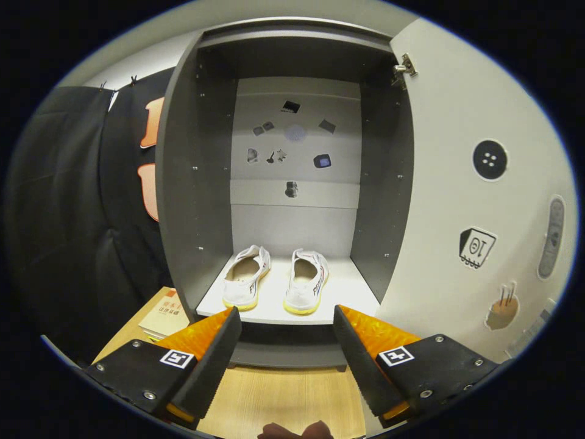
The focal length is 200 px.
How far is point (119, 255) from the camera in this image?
67.4 cm

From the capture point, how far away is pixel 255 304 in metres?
0.302

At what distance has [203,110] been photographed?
28.0 cm

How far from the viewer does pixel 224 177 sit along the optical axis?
0.443 m

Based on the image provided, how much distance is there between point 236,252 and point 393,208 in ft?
1.407

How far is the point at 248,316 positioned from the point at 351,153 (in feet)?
1.594

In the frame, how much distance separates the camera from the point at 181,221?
260 millimetres

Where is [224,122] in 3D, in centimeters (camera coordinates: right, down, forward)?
(-15.6, -26.2, 39.5)

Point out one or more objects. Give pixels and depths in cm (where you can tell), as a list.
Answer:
- book (164,314): 44.2 cm
- grey shoe cabinet (192,182): 28.6 cm
- grey handle (553,238)
- wooden floor (283,397)

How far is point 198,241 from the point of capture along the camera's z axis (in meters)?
0.314

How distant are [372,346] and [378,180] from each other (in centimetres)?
36.6

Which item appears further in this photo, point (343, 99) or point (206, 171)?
point (343, 99)

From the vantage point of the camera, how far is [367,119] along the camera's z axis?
0.411m

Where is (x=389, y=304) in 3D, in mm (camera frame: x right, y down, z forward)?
(154, 151, 261)

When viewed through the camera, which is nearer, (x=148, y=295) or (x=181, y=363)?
(x=181, y=363)

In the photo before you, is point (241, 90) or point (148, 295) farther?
point (148, 295)

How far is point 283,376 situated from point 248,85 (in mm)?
933

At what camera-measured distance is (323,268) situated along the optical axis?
1.267 feet
